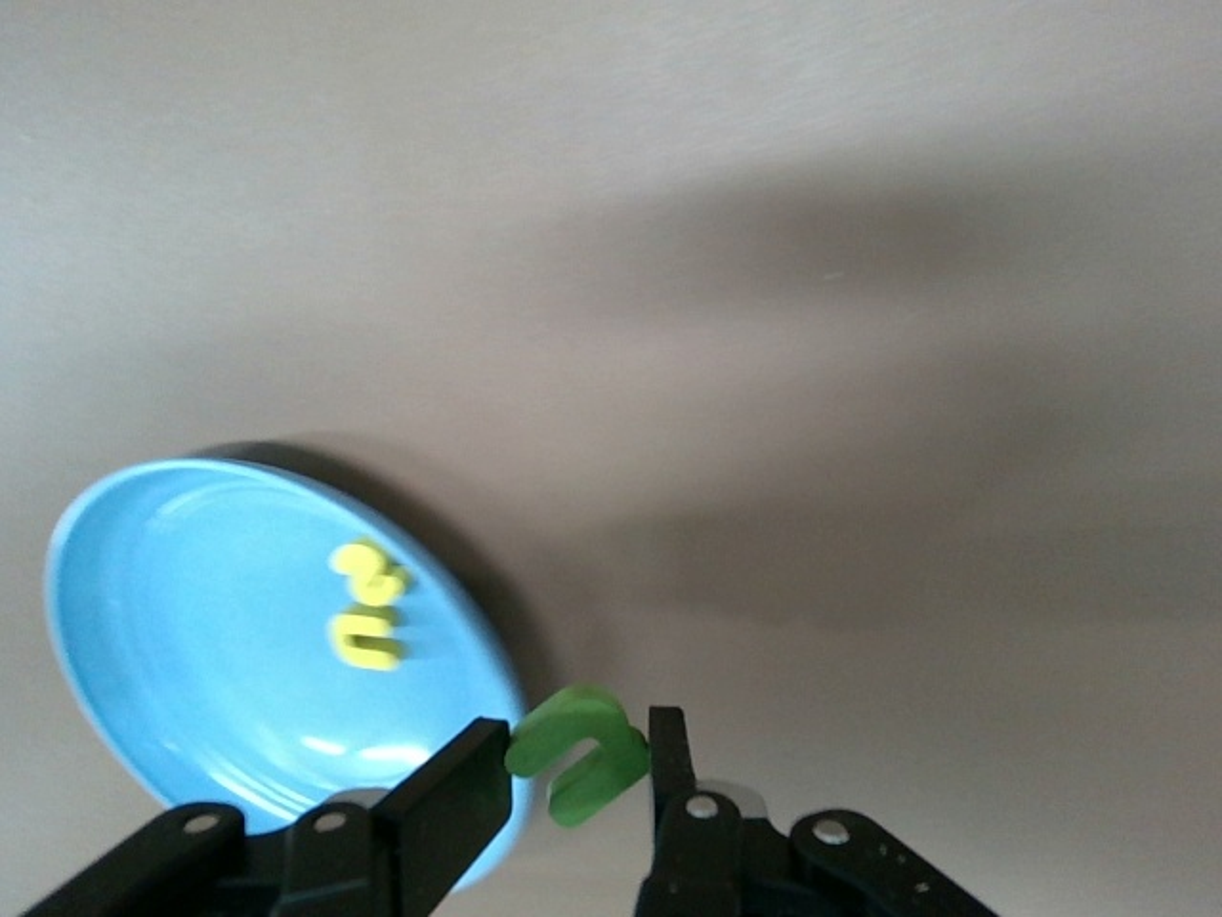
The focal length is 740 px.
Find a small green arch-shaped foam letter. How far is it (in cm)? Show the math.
Pixel: (583, 711)
Edge pixels: (540, 707), (612, 798)
Apparent span = √((612 − 540)² + (798 − 707)²) = 116 px
Actual span ≈ 2.4 cm
Depth = focal length × actual span / apparent span = 740 × 2.4 / 116 = 15.3 cm
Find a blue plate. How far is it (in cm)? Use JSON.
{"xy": [214, 660], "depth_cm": 29.3}
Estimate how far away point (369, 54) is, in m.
0.191
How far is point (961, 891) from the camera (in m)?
0.096
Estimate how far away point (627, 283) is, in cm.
19.8
